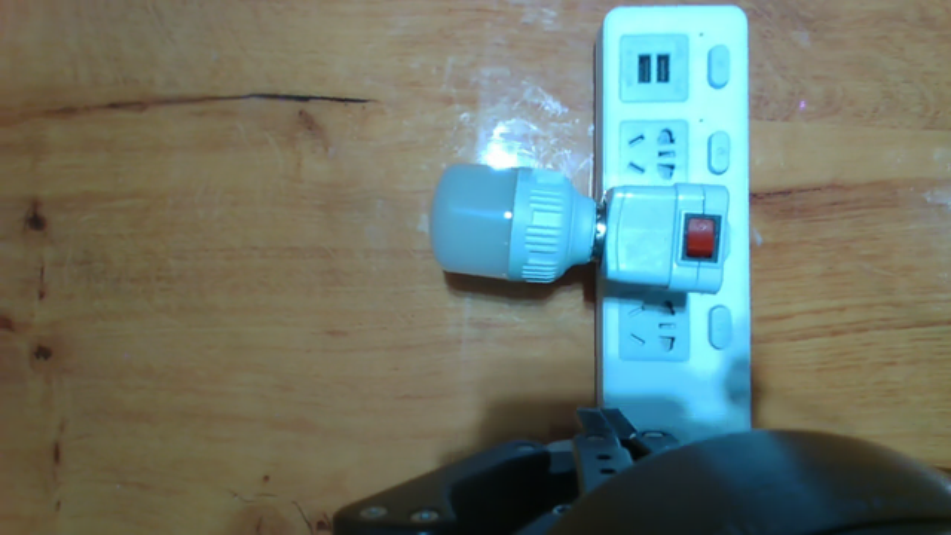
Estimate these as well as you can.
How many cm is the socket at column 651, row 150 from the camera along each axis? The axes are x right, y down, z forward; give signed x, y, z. [8.1, -5.8, 32.6]
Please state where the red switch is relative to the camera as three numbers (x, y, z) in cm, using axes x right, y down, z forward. [8.3, -1.6, 25.9]
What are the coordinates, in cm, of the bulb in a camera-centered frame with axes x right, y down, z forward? [1.1, -1.9, 27.0]
